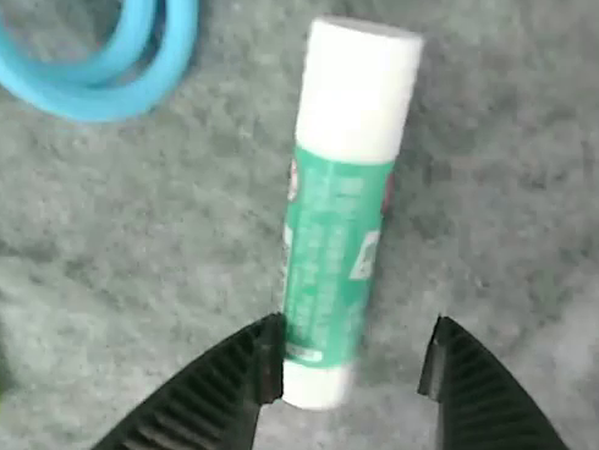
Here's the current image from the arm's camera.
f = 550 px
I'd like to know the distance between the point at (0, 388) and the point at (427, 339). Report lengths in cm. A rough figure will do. 12
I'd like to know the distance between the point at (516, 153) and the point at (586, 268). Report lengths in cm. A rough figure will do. 3
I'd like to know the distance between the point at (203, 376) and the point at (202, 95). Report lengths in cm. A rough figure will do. 6
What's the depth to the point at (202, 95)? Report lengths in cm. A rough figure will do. 12
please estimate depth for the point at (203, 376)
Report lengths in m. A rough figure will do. 0.11
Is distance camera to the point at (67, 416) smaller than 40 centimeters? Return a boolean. true
